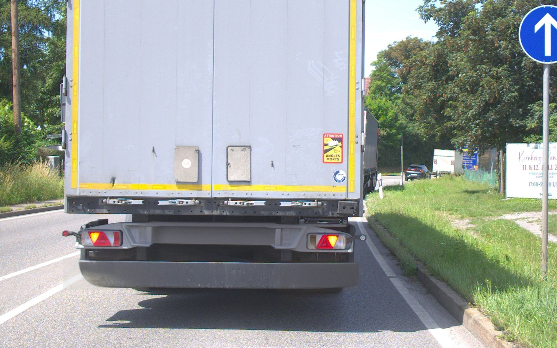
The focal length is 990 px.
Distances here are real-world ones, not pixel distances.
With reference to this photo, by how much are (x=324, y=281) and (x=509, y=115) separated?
91.4ft

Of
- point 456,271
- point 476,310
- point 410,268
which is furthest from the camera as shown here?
point 410,268

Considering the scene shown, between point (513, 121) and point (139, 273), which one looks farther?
point (513, 121)

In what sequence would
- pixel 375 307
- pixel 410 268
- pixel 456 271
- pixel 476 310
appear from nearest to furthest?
1. pixel 476 310
2. pixel 375 307
3. pixel 456 271
4. pixel 410 268

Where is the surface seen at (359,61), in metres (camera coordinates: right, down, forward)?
(0.69, -0.90, 8.28)

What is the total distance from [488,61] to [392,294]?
84.4 feet

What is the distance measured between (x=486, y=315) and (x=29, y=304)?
4.55 meters

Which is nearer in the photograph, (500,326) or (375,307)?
(500,326)

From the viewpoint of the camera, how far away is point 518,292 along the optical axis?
9.28 meters

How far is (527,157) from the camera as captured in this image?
3231 centimetres

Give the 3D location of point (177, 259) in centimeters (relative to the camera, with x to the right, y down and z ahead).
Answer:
(-93, 83, 926)

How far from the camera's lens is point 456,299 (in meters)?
9.86

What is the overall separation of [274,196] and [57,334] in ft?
7.13

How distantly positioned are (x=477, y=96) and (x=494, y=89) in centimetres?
73

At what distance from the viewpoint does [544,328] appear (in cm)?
767

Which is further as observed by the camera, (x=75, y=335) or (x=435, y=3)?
(x=435, y=3)

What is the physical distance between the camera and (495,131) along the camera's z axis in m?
36.4

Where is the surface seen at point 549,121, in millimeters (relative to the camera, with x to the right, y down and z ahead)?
(9509, -1695, 34585)

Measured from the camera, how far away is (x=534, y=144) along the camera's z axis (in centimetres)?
3197

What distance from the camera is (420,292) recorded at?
37.7 ft

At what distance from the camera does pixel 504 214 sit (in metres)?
27.7

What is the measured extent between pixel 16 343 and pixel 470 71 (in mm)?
30827

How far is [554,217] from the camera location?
25675mm
